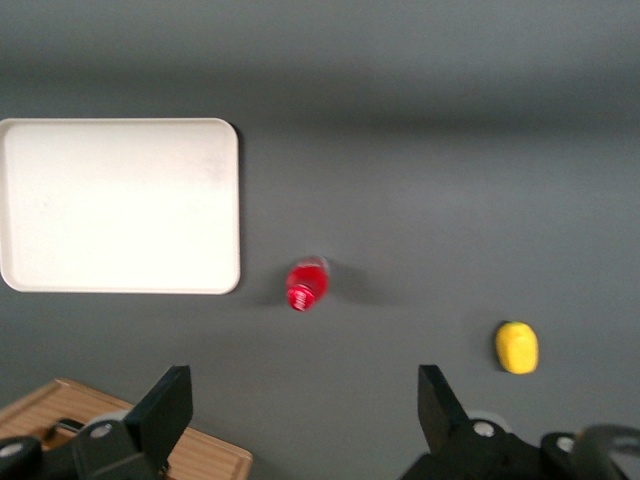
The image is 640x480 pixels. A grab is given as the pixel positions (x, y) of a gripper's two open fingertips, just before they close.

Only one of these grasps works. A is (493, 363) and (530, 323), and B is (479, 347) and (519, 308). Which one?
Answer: A

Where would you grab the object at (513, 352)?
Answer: [[491, 362], [534, 327]]

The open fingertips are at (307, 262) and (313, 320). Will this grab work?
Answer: Yes

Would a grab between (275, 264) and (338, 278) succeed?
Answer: No

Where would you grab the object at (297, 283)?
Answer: [[303, 264], [304, 319]]

